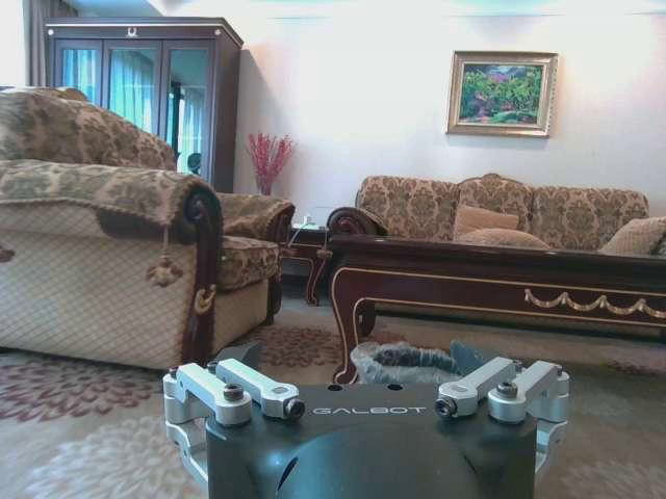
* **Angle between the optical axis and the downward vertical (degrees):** 87 deg
